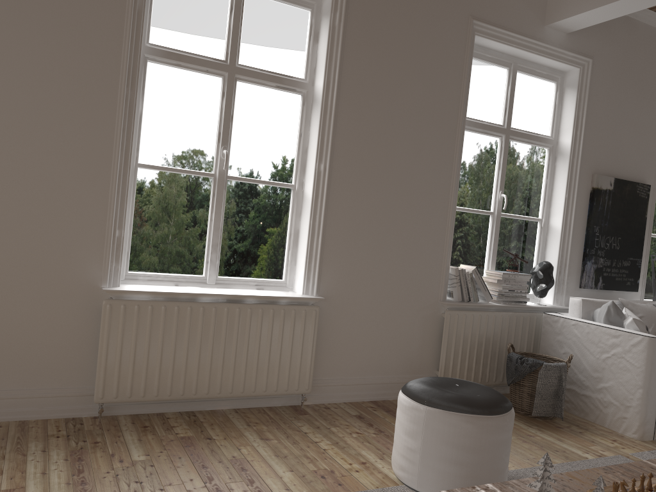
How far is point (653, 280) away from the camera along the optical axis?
5069 mm

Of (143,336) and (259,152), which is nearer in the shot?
(143,336)

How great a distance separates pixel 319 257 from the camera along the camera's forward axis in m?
3.45

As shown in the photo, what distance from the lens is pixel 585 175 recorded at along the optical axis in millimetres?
4466

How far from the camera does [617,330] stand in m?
3.61

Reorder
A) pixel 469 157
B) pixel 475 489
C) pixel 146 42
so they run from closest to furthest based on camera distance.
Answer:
1. pixel 475 489
2. pixel 146 42
3. pixel 469 157

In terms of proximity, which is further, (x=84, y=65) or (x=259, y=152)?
(x=259, y=152)

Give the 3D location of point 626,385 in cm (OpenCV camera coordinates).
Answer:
(186, 87, 353)

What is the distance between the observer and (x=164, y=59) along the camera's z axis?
314 cm

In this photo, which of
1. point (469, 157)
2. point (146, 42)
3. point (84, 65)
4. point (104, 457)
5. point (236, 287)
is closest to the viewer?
point (104, 457)

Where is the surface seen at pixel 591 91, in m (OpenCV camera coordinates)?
(2.05, -1.21, 4.43)

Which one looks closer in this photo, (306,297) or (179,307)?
(179,307)

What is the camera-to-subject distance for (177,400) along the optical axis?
10.3ft

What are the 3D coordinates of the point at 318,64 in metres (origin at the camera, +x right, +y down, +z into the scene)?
(-0.06, -1.12, 3.52)

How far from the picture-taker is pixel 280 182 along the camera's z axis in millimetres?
3517

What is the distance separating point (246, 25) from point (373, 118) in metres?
0.94

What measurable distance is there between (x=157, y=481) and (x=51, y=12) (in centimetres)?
221

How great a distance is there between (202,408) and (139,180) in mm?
1317

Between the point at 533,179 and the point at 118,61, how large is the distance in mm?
3170

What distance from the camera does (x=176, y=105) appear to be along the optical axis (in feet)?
10.6

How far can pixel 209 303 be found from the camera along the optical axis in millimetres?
3098

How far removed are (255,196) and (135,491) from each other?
1815mm

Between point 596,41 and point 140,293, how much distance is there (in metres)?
3.85
